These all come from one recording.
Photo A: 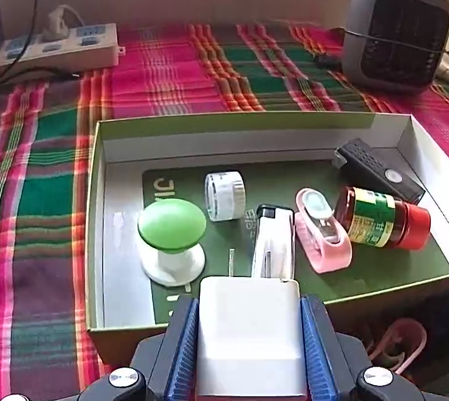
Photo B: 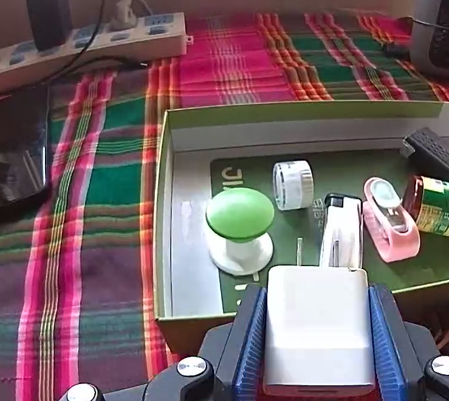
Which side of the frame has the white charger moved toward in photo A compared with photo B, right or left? left
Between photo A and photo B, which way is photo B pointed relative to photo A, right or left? left
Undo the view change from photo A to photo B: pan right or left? right
